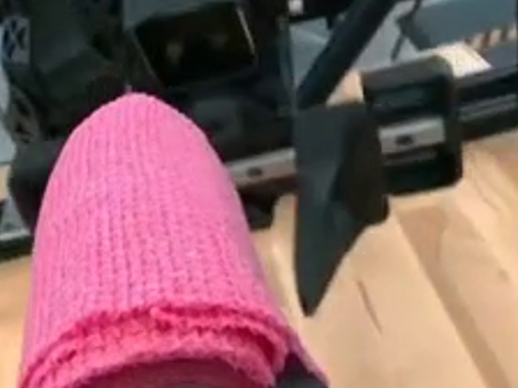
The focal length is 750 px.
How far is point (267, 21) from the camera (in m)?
0.289
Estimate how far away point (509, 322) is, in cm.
41.9
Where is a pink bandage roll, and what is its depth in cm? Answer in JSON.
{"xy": [142, 296], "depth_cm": 9.4}
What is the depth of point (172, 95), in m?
0.313
